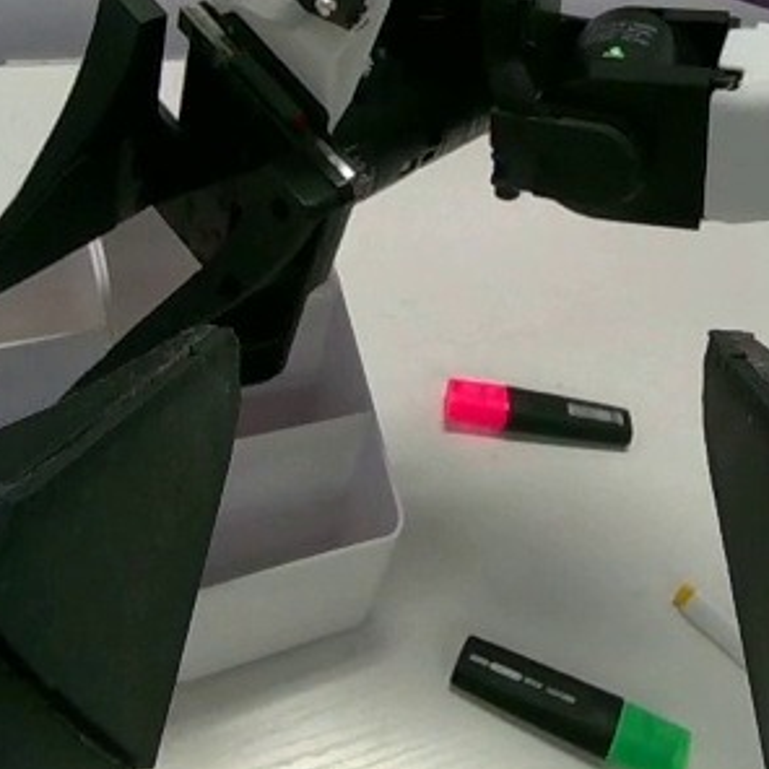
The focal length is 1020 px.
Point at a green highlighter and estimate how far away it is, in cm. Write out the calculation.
Location: (645, 746)
Opposite edges: (460, 654), (688, 768)
Size in the image = √((688 - 460)² + (768 - 654)²) = 255 px
Real size ≈ 10.6 cm
Depth = focal length · real size / size in the image = 1020 · 10.6 / 255 = 42.4 cm
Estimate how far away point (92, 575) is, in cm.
9.9
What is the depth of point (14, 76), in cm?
69.2
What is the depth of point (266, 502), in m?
0.433
